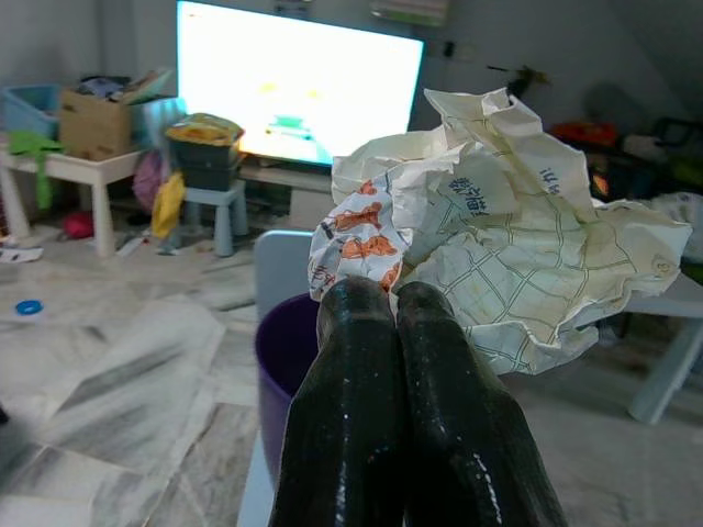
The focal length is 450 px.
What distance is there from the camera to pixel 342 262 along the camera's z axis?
0.378 feet

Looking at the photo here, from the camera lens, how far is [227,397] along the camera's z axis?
1.248 m

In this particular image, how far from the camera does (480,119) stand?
0.137m

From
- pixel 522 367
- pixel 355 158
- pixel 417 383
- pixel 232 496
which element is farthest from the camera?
pixel 232 496

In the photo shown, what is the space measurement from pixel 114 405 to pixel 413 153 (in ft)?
4.203

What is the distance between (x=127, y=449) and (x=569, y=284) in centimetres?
119.6

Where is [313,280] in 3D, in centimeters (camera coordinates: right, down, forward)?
(-1.1, 0.6, 12.2)

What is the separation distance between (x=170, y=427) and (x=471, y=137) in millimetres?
1207

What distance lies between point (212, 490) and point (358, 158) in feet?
3.471

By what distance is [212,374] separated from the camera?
132.3cm

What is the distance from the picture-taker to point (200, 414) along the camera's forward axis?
1183 millimetres

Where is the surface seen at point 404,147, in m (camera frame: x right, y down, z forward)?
(0.018, -0.038, 0.154)

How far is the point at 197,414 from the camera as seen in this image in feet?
3.875

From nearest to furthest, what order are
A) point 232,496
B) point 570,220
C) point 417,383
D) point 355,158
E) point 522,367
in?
point 417,383 < point 522,367 < point 570,220 < point 355,158 < point 232,496

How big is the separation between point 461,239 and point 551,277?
2.9cm

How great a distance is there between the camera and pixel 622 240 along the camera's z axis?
0.130 metres

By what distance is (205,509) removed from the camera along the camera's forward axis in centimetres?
96.0

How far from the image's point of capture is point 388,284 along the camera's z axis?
107mm

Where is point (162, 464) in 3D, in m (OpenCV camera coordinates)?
(-0.447, 0.487, 1.037)

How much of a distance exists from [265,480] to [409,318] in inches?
29.69

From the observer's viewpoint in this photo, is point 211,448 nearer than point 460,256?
No

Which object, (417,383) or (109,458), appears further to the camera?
(109,458)

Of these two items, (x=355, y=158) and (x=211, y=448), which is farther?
(x=211, y=448)
